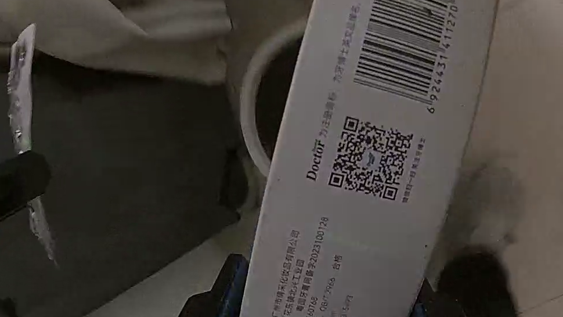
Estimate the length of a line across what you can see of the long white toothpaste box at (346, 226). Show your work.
True size ≈ 4.5 cm
Edge pixels: (262, 205), (433, 249)
Size in pixels = √((433 - 262)² + (249 - 205)²) = 177 px
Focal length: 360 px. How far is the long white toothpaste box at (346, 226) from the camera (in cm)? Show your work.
Distance from the camera = focal length × true size / size in pixels = 360 × 4.5 / 177 = 9.2 cm
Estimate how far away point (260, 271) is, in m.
0.089
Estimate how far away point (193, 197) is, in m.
0.651
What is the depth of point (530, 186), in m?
0.582
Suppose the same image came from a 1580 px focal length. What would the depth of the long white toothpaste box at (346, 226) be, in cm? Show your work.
Distance from the camera = focal length × true size / size in pixels = 1580 × 4.5 / 177 = 40.2 cm
